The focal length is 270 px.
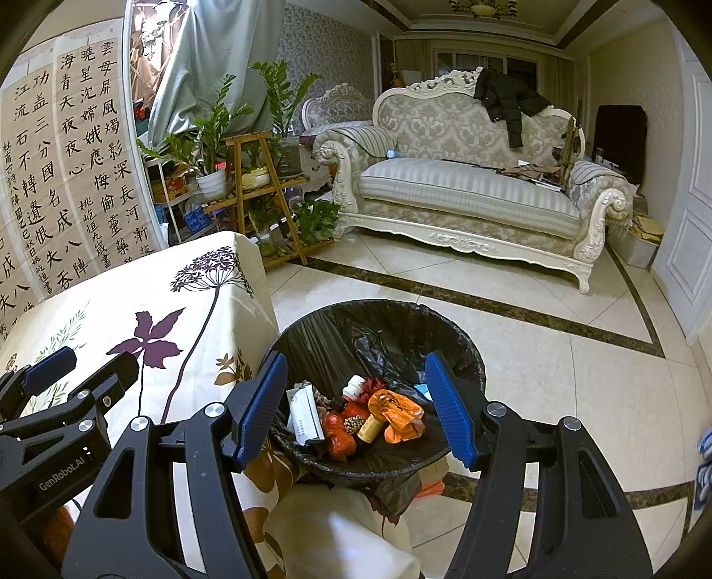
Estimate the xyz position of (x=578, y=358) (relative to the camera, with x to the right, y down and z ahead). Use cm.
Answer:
(94.7, 30.4, 85.9)

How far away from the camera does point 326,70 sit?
2733 millimetres

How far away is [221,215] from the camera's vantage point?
1.462 metres

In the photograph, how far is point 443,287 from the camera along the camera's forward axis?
1316mm

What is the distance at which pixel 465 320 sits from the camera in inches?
44.24

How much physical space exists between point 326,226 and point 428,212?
55.7 cm

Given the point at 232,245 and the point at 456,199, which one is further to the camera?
the point at 456,199

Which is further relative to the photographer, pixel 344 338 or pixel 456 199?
pixel 456 199

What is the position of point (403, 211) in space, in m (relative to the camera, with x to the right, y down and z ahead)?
(0.264, -0.428, 1.492)

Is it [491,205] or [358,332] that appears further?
[491,205]

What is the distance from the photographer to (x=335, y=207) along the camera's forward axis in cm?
152.2

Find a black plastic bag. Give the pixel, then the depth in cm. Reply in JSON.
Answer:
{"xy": [378, 321], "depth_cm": 42.5}

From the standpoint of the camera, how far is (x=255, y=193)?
118.5 cm

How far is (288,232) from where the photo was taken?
1443mm

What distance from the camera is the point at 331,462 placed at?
288mm

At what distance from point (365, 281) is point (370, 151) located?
2.691ft

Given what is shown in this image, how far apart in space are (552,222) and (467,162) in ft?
2.672

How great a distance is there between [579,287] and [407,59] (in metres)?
5.169
